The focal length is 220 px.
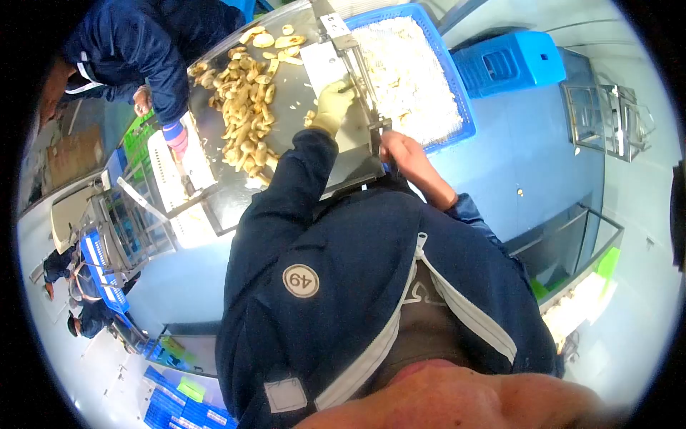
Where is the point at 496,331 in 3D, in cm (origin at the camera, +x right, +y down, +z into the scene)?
(10.5, 8.6, 12.2)

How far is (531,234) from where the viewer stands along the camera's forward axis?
1.372 metres

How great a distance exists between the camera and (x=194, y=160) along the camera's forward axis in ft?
1.770

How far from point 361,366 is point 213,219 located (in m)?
0.707

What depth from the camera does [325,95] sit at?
16.25 inches

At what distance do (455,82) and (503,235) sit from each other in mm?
1297

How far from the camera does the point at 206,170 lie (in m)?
0.560

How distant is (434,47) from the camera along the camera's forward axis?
598 mm

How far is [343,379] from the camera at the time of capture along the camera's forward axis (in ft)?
0.378

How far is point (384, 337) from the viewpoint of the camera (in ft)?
0.434

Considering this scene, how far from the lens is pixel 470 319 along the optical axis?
0.130 m

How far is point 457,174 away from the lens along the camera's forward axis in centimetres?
136.2

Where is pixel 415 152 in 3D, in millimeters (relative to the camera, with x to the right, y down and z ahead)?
(100, -104, 345)

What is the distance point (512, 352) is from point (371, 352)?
0.120 metres

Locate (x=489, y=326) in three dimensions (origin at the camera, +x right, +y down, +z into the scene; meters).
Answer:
(0.097, 0.081, 0.123)
